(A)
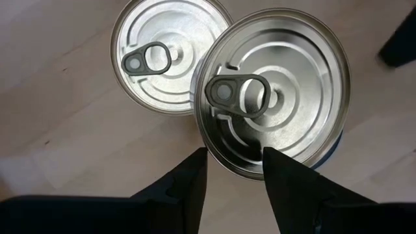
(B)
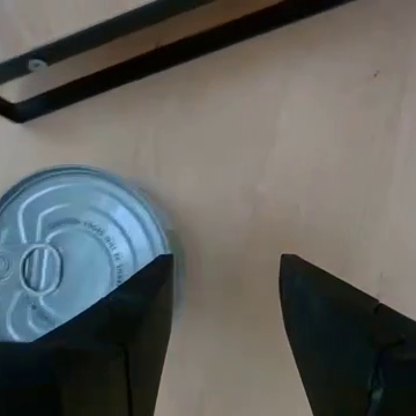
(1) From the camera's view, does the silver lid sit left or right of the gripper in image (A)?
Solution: right
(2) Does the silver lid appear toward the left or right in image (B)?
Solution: left
